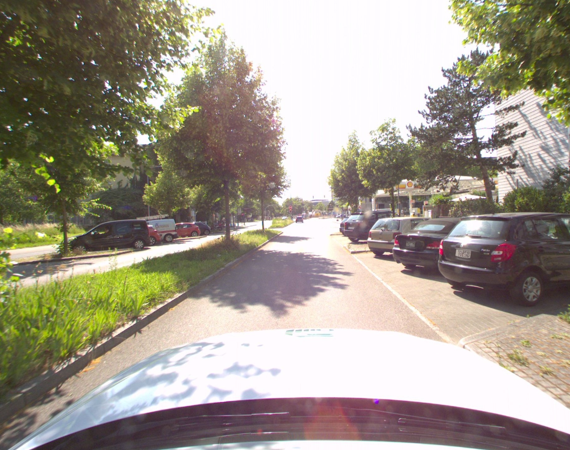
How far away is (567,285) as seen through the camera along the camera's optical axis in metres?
5.07

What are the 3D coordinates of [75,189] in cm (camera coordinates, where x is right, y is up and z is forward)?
(-993, 168, 1507)

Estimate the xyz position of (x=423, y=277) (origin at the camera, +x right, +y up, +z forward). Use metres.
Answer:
(3.36, -1.24, 7.08)

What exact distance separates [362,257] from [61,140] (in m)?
9.19

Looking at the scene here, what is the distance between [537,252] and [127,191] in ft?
166

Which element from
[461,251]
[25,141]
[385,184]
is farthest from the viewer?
[385,184]

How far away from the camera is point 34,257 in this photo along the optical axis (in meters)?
16.6

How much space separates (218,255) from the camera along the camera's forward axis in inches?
423

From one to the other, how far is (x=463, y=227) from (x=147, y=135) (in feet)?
19.1

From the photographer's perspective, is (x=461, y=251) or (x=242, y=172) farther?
(x=242, y=172)

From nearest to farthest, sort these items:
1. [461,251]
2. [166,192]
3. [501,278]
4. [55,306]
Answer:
[55,306], [501,278], [461,251], [166,192]

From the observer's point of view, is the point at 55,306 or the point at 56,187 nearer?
the point at 55,306

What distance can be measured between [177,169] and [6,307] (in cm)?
1017

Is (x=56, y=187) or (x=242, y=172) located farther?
(x=242, y=172)

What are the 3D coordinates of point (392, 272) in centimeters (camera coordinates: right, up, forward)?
(287, -123, 782)

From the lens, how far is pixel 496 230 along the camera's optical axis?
198 inches

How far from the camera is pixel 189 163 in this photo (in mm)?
12612

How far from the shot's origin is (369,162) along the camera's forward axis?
13.9 metres

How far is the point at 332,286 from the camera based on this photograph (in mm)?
6585

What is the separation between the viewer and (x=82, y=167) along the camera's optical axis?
406cm

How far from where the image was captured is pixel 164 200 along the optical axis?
25981 mm

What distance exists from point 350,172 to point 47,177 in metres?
20.7

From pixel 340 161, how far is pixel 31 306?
2285 centimetres
